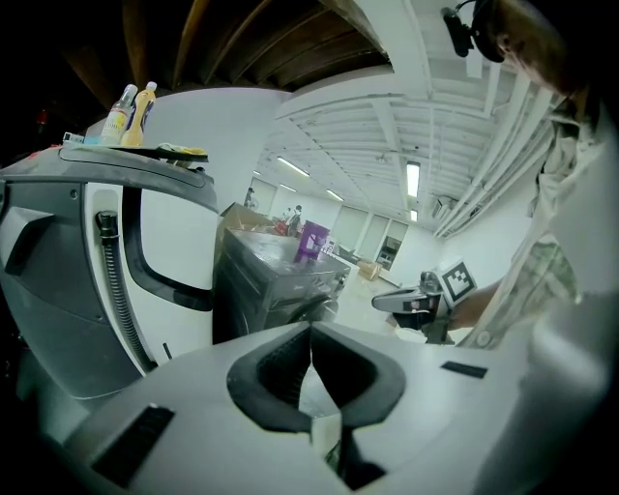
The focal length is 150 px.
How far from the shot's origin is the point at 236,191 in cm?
156.7

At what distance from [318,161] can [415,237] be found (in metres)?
4.031

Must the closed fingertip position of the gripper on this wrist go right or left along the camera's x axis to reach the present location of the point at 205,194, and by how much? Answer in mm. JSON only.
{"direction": "left", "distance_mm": 296}

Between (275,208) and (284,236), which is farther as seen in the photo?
(275,208)

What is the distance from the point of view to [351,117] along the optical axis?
5.494 ft

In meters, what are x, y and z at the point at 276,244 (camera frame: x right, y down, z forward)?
(-0.181, -0.033, 0.789)

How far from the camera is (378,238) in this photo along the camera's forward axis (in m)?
4.885

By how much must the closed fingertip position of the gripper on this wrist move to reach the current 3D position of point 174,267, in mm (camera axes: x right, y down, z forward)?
(-353, -9, 186)

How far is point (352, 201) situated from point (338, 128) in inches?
127.38

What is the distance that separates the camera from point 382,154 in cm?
201.5

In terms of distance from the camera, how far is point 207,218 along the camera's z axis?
14.27 inches

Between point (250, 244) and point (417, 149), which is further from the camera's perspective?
point (417, 149)

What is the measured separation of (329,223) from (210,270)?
16.583 feet

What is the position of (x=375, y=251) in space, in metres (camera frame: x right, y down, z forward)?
(2.365, 0.064, 4.904)

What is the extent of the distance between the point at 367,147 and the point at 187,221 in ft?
9.855

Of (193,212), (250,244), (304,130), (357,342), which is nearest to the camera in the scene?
(357,342)

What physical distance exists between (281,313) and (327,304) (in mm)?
266

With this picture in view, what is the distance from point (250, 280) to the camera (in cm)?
54.1

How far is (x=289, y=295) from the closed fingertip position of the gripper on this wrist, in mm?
417

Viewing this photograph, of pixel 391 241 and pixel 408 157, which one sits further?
pixel 391 241

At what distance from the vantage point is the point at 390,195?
3.841 m

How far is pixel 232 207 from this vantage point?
1266mm

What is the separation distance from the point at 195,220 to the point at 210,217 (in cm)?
5.7

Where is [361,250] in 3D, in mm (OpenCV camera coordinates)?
(1909, 31, 5158)

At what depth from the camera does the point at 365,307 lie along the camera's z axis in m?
2.818

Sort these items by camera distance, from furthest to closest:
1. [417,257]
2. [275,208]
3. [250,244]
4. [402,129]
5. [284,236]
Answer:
[275,208] → [417,257] → [402,129] → [284,236] → [250,244]

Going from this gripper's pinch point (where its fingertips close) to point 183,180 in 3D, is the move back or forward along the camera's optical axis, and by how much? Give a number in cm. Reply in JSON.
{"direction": "forward", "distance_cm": 16.1}
